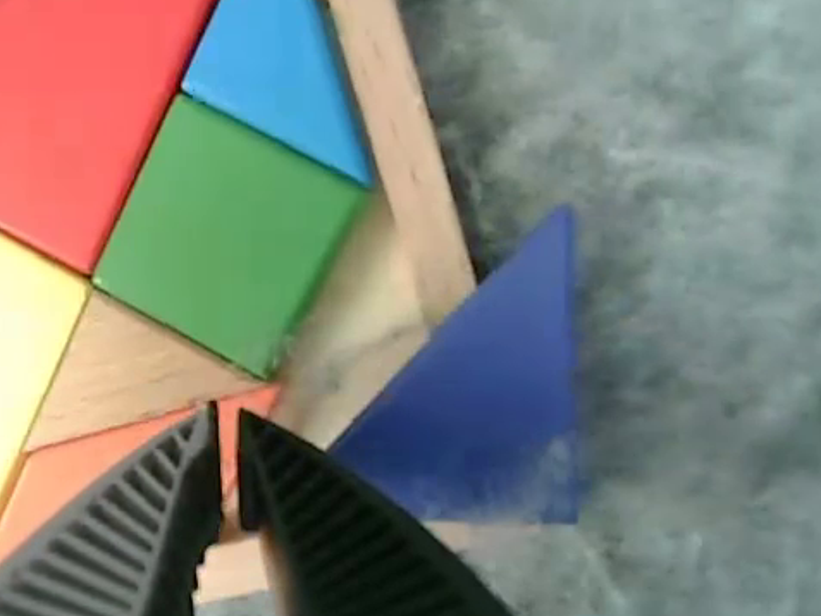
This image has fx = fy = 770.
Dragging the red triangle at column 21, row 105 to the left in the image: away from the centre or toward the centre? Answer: away from the centre
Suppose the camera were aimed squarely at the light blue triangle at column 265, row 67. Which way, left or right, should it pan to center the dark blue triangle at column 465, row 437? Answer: right
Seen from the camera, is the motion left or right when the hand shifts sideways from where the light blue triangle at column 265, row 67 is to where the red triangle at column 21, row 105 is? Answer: left
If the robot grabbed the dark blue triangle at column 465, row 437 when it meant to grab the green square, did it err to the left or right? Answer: right
